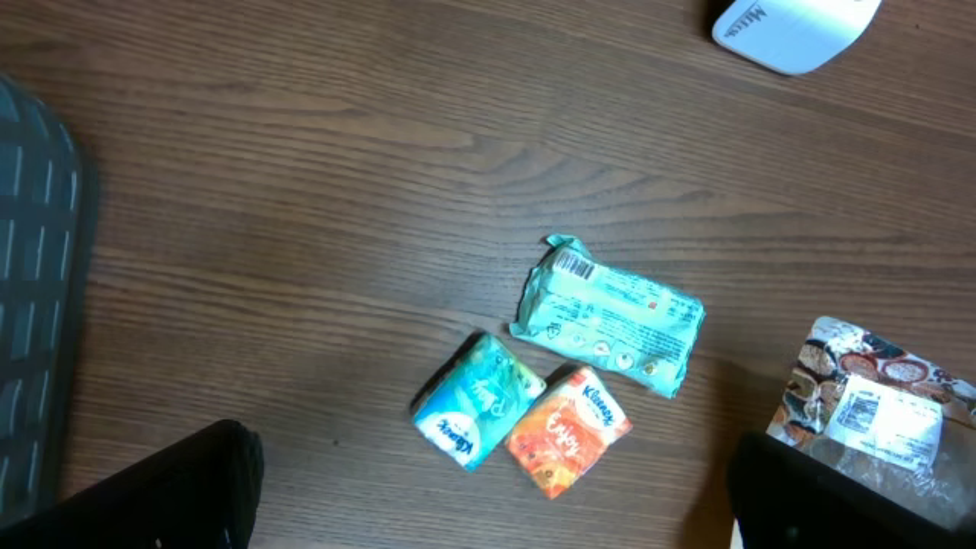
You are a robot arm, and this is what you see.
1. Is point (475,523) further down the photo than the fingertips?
Yes.
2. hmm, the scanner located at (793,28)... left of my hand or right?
Looks like right.
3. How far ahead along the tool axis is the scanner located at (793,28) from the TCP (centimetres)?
30.9 centimetres from the fingertips.
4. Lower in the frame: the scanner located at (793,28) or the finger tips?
The finger tips are lower in the frame.
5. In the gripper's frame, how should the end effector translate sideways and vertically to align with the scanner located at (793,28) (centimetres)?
The gripper should go 21.0 centimetres to the right and 7.7 centimetres up.
